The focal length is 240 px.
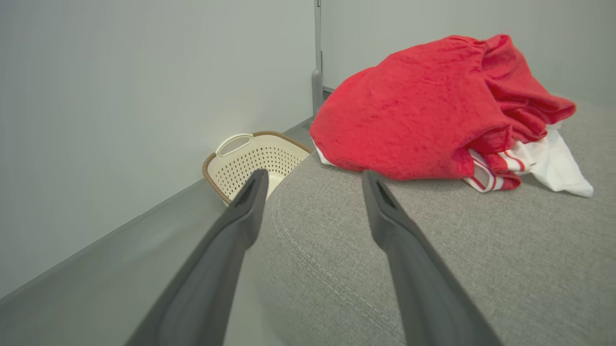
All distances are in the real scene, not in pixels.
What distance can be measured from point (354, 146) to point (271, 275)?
0.148m

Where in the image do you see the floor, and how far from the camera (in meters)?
(120, 268), 0.487 meters

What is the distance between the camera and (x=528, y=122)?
215 mm

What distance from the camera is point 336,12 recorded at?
0.868 metres

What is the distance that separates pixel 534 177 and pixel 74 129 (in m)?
0.651

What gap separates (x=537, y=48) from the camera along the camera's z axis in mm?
566

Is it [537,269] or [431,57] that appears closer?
[537,269]

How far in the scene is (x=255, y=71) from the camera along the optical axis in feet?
2.005

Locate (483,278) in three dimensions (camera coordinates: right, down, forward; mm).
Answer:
(126, 81, 164)

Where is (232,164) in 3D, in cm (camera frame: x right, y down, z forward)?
(-21.3, -0.4, 66.2)

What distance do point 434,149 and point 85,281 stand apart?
0.678 metres

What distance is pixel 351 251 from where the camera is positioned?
7.70 inches

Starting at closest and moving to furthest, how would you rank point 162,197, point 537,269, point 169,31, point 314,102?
1. point 537,269
2. point 169,31
3. point 162,197
4. point 314,102

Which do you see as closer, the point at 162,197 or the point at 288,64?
the point at 162,197

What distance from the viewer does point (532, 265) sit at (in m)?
0.163

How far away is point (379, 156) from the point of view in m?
0.224

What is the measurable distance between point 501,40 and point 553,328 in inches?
9.48

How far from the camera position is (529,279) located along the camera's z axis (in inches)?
6.21
